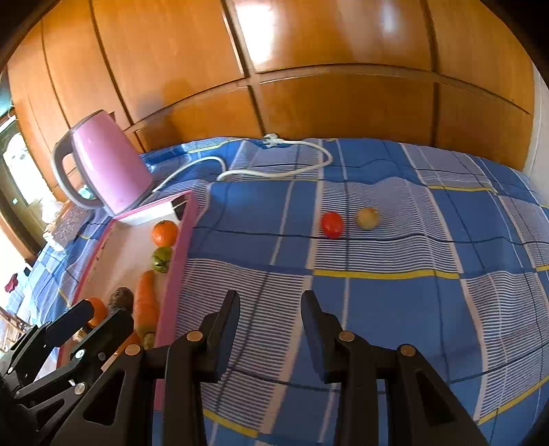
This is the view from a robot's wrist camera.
What distance is there between the surface at (216, 116) and the surface at (287, 182) (inches)? Number only.
10.9
Estimate the real-world distance between the surface at (331, 387) and the surface at (383, 399). (Unit: inches) Number only.
1.7
How much deeper does the surface at (394, 297) sit in the image than the surface at (383, 399) (inches)? Number only.
2.1
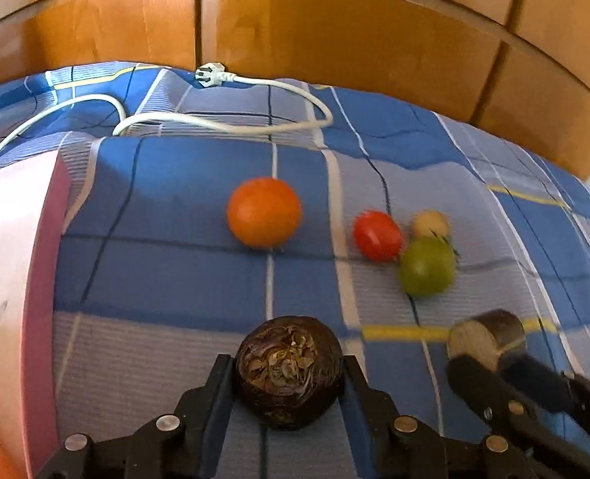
What distance is there between the surface at (260, 165) and the surface at (205, 409) (inches)? Number only.
6.3
Estimate the real-world distance between the surface at (380, 168) and the surface at (472, 438). (Unit: inches) Number only.
7.7
How much deeper does the surface at (380, 168) sit in the image than the surface at (260, 165) (inches)? Number only.
1.3
